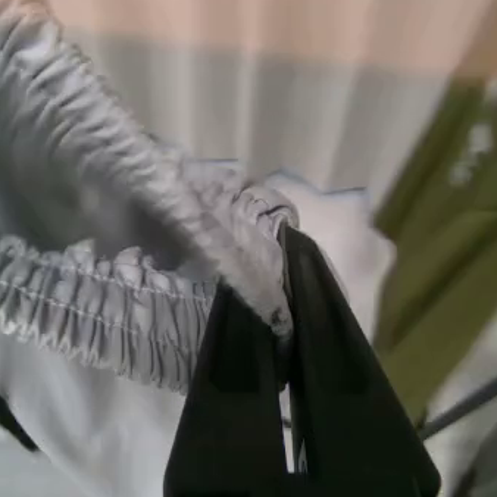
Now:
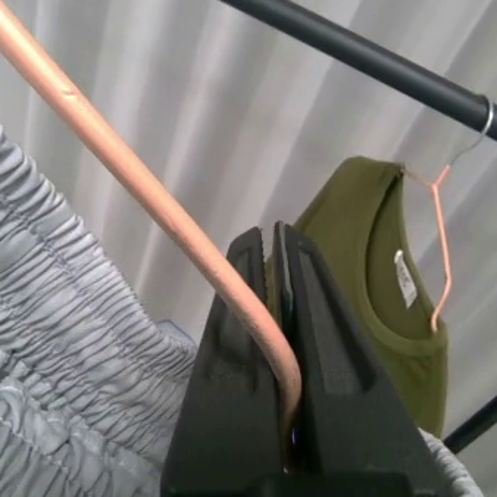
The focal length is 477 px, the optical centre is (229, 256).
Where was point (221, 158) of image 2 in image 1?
out of view
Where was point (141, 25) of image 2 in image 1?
out of view
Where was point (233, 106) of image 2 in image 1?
out of view
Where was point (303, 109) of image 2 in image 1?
out of view
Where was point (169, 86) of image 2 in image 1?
out of view
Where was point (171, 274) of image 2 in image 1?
[273, 117]
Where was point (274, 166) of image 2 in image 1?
out of view
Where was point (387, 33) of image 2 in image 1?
out of view
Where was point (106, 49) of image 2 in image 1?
out of view
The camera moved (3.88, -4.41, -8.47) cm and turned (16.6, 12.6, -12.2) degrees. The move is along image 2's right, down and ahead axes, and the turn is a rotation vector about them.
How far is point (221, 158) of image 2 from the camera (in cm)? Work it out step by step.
Match in image 1: out of view, so can't triangulate
Depth by eye ≈ 117.3 cm
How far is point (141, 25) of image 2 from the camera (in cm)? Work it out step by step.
Match in image 1: out of view, so can't triangulate
Depth by eye ≈ 106.4 cm
